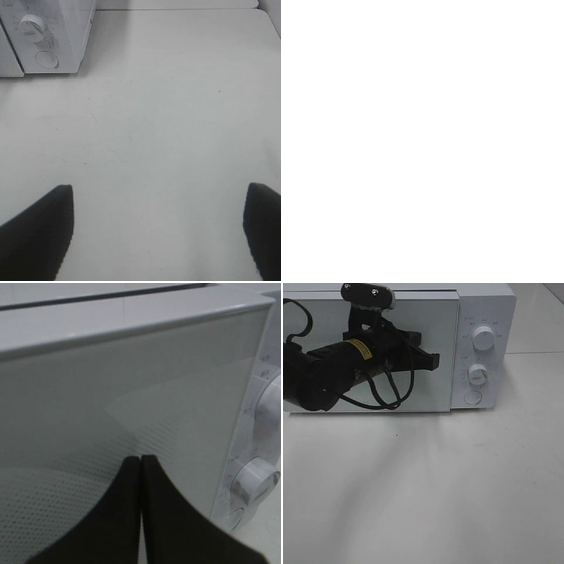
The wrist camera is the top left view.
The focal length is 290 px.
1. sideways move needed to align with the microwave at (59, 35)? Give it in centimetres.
14.6 centimetres to the left
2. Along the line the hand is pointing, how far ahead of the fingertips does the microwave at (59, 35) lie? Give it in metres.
0.381 metres
